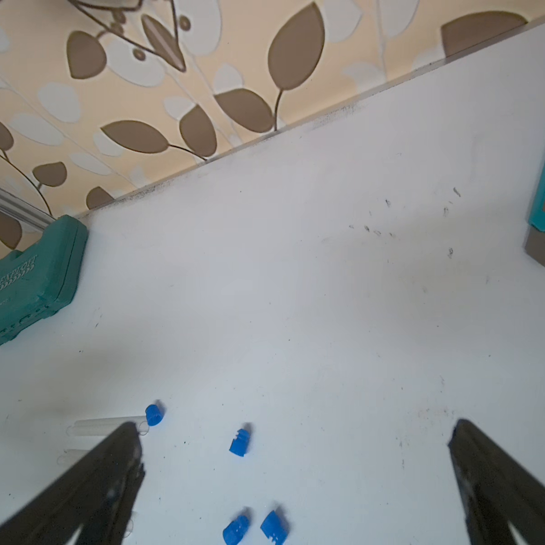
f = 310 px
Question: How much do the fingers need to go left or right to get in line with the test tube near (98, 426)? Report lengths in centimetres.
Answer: Left: 26.3 cm

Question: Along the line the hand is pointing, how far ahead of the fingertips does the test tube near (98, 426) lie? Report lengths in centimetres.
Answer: 21.7 cm

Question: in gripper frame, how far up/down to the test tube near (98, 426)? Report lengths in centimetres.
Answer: Down: 28.1 cm

